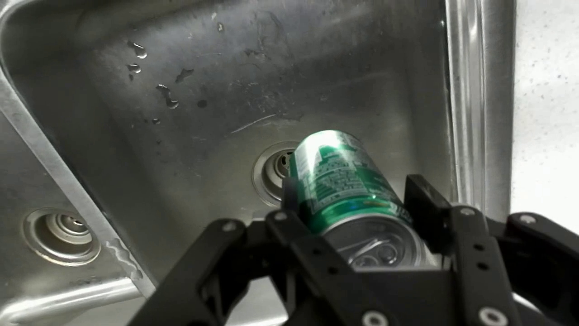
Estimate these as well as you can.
Q1. How far is the green can near (350,188) from where the picture was taken, in centimeters?
A1. Maybe 14.5 cm.

Q2. Please tell me the depth of point (236,141) as seen from the camera. I need it in centimeters.
A2. Somewhere near 44.6 cm.

Q3. What's the depth of point (291,103) in this frame, in centimeters?
A3. Roughly 42.1 cm.

Q4. Give the 3D distance separating the green can near (350,188) and point (158,301). I need it in centimeters.
A4. About 8.9 cm, straight-line.

Q5. I'd like to know which is nearer the camera: point (458,97) or point (158,301).
A5. point (158,301)

Q6. Let me know whether point (331,290) is farther from the camera than 13 cm.
A6. No.

